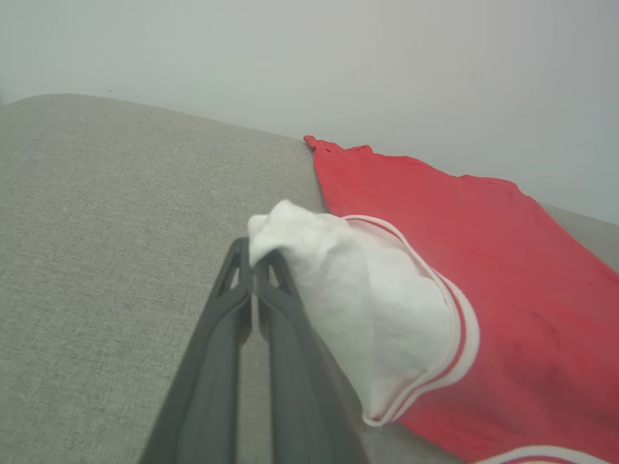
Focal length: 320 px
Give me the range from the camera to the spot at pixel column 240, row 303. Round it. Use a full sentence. Measured from the camera, the spot at pixel column 240, row 303 is 8 cm away.
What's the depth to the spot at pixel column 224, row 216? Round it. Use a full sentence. The depth of the spot at pixel column 224, row 216 is 27 cm.
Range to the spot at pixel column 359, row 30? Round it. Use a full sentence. The distance from the camera to the spot at pixel column 359, row 30 is 52 cm.
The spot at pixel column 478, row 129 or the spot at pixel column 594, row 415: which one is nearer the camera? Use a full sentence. Comparing the spot at pixel column 478, row 129 with the spot at pixel column 594, row 415, the nearer to the camera is the spot at pixel column 594, row 415.
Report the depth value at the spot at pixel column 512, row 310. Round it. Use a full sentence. The estimated depth of the spot at pixel column 512, row 310 from the camera is 27 cm.
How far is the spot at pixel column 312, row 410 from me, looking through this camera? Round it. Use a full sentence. The depth of the spot at pixel column 312, row 410 is 6 cm.
